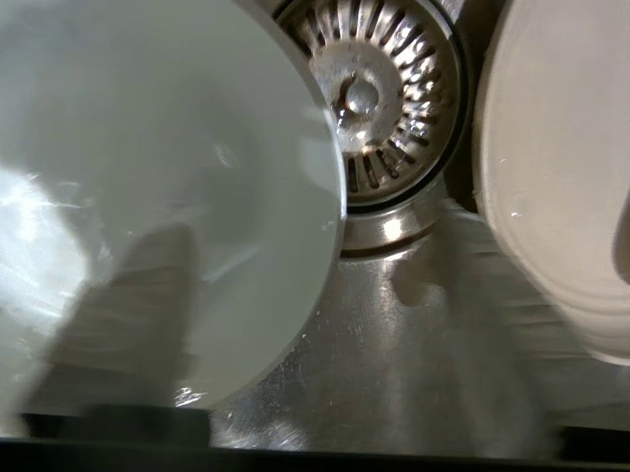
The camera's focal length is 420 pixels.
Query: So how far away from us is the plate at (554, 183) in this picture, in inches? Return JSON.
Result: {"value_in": 7.0}
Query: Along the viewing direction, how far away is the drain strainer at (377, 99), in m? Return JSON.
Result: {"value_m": 0.158}
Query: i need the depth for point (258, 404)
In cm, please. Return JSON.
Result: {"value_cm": 17.8}
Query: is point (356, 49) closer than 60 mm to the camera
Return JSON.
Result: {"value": false}
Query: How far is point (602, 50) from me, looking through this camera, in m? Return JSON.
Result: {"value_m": 0.169}
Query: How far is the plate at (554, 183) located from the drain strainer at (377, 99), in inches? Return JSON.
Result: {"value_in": 3.2}
